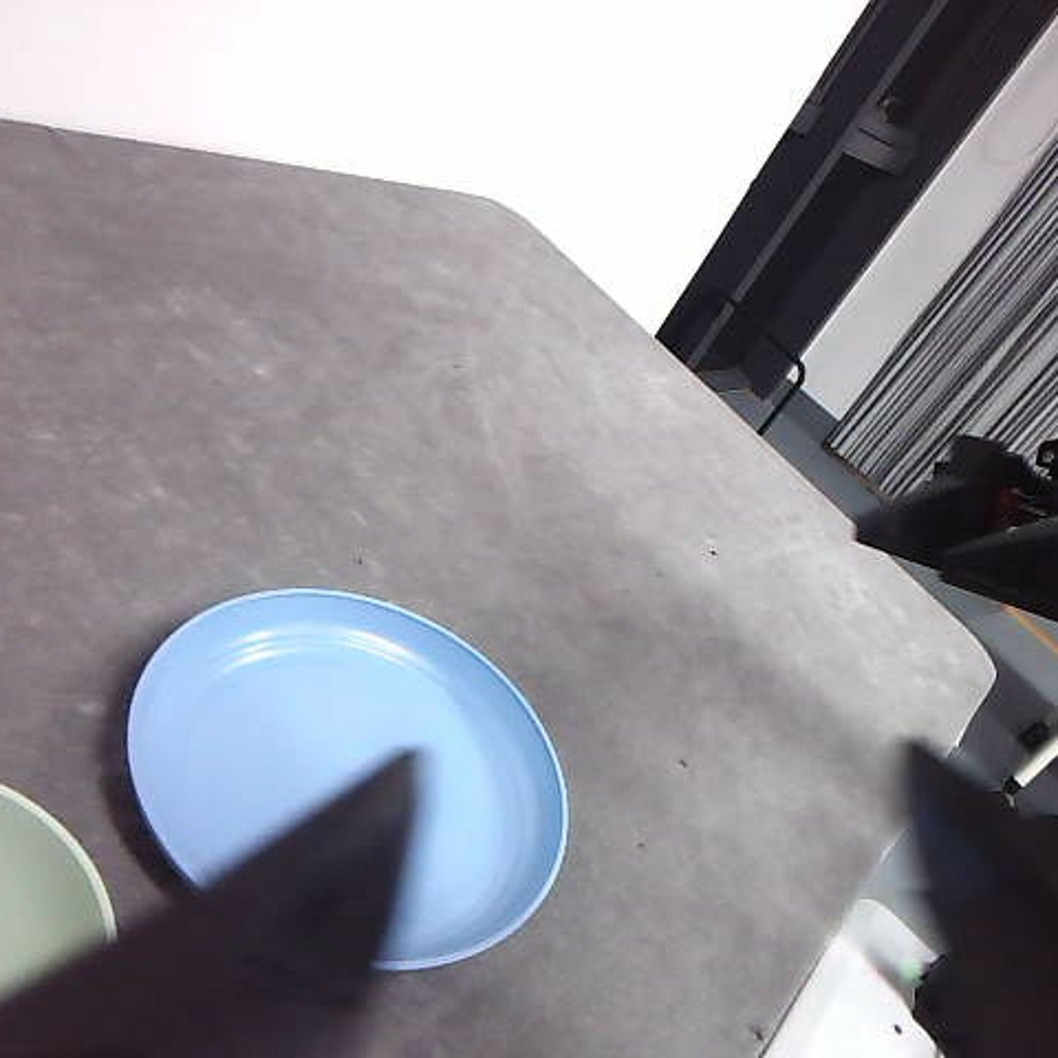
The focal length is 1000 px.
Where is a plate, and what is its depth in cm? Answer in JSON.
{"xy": [278, 695], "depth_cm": 46.9}
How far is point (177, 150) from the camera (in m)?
0.82
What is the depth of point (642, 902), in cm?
50.8
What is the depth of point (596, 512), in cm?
77.4
